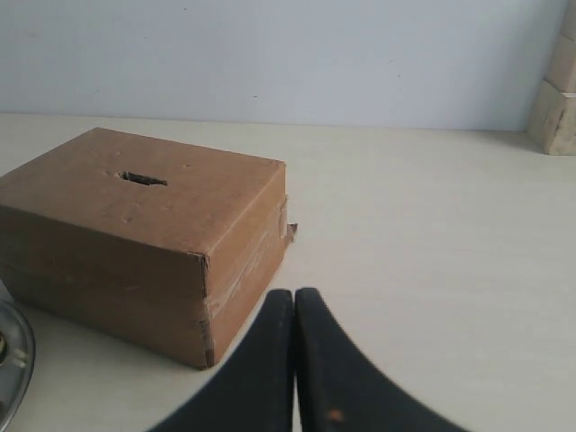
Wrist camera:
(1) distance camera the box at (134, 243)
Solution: 0.282 metres
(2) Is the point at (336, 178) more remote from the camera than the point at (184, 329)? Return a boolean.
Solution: true
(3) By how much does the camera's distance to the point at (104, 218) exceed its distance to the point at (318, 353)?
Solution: 0.217 metres
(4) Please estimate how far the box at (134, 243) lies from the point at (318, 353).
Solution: 0.223 metres
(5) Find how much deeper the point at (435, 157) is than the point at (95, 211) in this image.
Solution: 0.297 metres
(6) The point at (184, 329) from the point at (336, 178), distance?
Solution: 0.305 metres
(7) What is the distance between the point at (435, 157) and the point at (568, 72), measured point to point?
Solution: 0.189 metres
